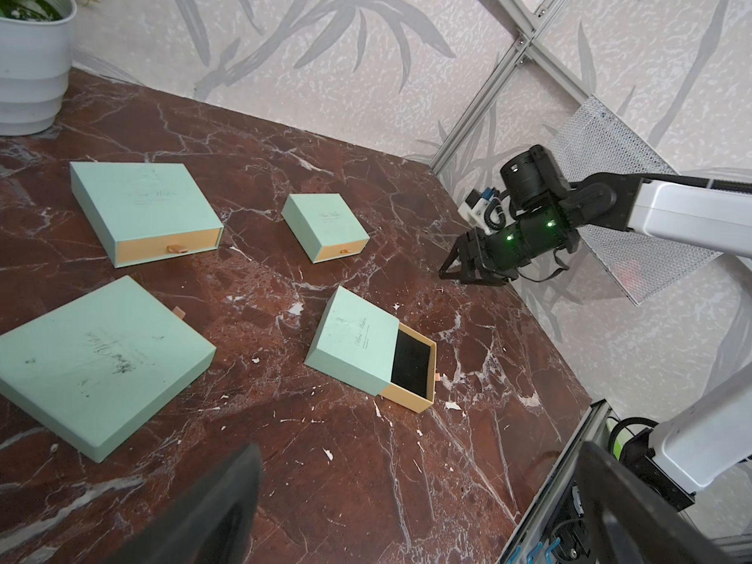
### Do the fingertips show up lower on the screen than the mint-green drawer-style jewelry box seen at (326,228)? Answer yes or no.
Yes.

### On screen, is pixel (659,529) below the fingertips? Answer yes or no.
Yes.

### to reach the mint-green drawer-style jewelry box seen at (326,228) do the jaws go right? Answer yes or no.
No.

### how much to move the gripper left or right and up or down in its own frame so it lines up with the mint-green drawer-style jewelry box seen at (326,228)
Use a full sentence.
It's 12.6 cm left and 5.0 cm down in the gripper's frame.

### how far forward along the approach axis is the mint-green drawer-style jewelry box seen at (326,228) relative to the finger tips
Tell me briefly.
About 36.4 cm along the axis.

